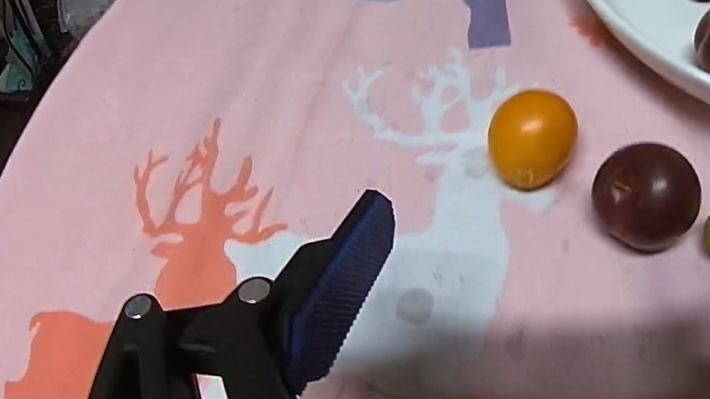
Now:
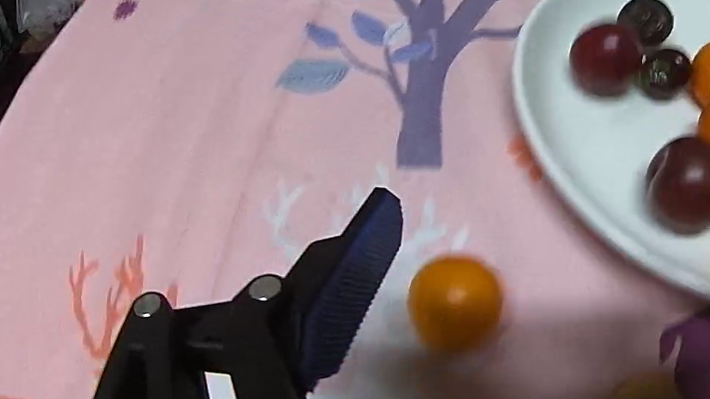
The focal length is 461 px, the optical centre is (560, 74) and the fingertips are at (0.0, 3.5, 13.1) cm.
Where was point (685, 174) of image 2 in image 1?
out of view
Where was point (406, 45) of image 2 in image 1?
out of view
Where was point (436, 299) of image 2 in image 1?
[513, 131]
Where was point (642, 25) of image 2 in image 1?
out of view
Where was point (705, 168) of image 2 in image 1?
out of view
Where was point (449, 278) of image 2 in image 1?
[526, 112]
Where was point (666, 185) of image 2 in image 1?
out of view
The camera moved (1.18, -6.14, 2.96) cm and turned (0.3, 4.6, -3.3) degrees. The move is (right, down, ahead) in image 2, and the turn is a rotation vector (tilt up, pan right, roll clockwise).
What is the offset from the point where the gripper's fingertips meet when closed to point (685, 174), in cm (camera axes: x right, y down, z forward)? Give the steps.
In image 1: out of view, so can't triangulate
Estimated depth: about 17.5 cm
Right of the camera: about 5.0 cm
Down from the camera: about 4.0 cm
From the fingertips = (right, down, depth) - fingertips = (5.0, 4.0, 17.5) - (0.0, 3.5, 13.1) = (5.0, 0.5, 4.4) cm
Between the fingers? no
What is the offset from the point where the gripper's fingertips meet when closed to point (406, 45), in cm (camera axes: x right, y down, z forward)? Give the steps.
In image 1: out of view, so can't triangulate
Estimated depth: about 27.1 cm
Right of the camera: about -9.4 cm
Down from the camera: about -1.8 cm
From the fingertips = (right, down, depth) - fingertips = (-9.4, -1.8, 27.1) - (0.0, 3.5, 13.1) = (-9.4, -5.3, 14.0) cm
Between the fingers? no
